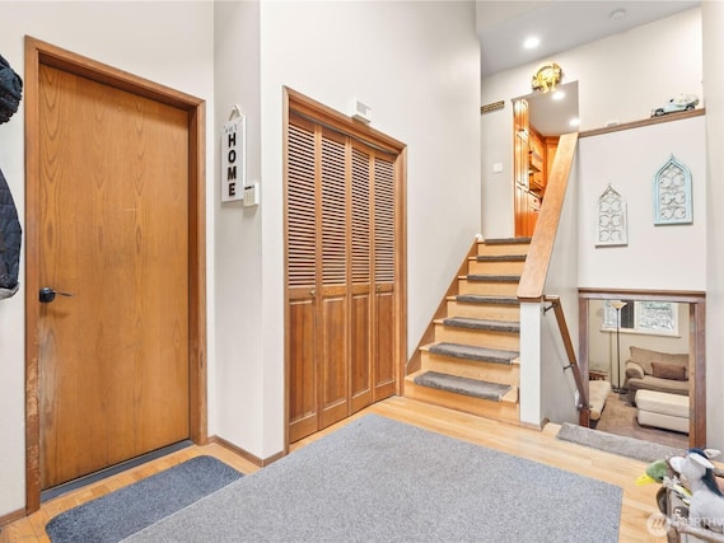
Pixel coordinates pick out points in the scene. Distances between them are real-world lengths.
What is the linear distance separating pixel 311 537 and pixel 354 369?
4.47 feet

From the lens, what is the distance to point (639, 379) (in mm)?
5906

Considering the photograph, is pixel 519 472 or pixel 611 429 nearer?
pixel 519 472

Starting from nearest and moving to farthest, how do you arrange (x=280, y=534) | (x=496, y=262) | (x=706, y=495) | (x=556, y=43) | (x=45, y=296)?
(x=706, y=495)
(x=280, y=534)
(x=45, y=296)
(x=496, y=262)
(x=556, y=43)

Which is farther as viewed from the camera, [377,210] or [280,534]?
[377,210]

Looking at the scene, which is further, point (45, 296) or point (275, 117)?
point (275, 117)

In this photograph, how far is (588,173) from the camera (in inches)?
153

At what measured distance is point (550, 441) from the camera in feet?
7.88

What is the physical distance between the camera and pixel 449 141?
390cm

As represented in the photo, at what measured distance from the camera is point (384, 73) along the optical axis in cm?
302

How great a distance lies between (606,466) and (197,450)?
229cm

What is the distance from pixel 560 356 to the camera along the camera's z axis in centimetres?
328

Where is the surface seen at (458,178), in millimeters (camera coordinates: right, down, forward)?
(990, -953, 4058)

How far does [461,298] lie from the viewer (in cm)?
368

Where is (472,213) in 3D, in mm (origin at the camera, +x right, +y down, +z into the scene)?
(1215, -644, 4354)

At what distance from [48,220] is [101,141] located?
495 mm

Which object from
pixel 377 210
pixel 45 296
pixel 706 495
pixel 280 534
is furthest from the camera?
pixel 377 210

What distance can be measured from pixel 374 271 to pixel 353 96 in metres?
1.26

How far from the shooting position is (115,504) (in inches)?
71.3

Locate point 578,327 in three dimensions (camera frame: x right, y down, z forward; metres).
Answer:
(2.19, 0.57, 4.04)

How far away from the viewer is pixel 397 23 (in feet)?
10.3

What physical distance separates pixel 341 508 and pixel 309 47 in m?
2.50

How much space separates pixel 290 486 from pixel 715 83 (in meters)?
3.72
